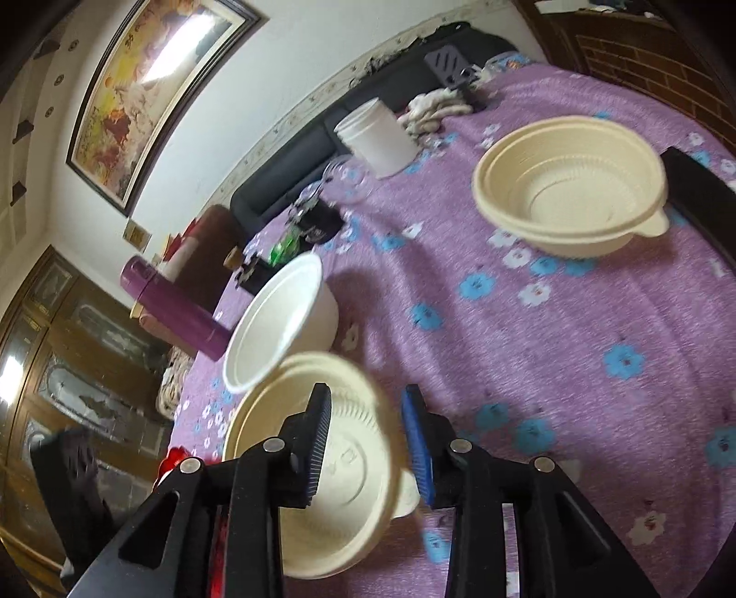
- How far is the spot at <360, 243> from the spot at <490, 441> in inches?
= 10.0
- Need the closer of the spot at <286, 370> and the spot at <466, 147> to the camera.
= spot at <286, 370>
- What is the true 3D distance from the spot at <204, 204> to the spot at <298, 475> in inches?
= 87.1
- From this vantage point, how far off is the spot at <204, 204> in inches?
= 68.3
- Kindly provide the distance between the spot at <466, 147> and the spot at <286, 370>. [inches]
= 13.0
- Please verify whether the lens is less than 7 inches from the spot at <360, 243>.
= No.
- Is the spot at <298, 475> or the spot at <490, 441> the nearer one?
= spot at <298, 475>
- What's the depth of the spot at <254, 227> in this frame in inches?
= 61.7
